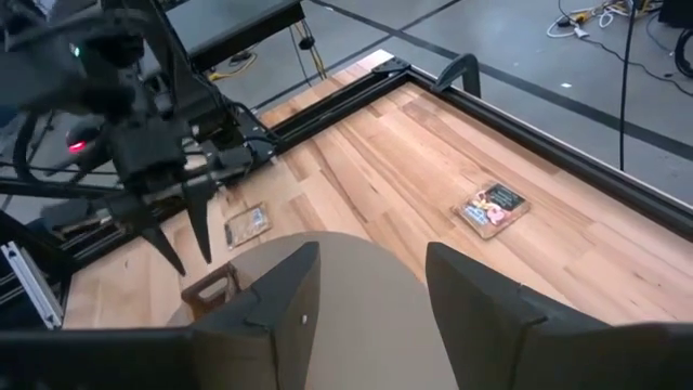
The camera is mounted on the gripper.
### Is it the case that the point at <513, 107> is closer to the camera than the point at <430, 323>?
(1) Yes (2) No
2

### i need the depth for the point at <106, 79>
(1) 29.8 centimeters (2) 63.7 centimeters
1

### Need to know the nearer one: the point at <252, 124> or the point at <470, 238>.
(1) the point at <252, 124> (2) the point at <470, 238>
2

### how far away is the point at <370, 321> from the point at <106, 79>
(1) 14.8 centimeters (2) 22.7 centimeters (3) 34.7 centimeters
3

### What's the camera's distance to the point at <233, 94>?
(1) 126.7 centimeters (2) 301.8 centimeters (3) 82.0 centimeters (4) 195.5 centimeters
2

### From where this photo was taken, how far away is the point at <370, 321>?
(1) 39.1 centimeters (2) 84.6 centimeters
1

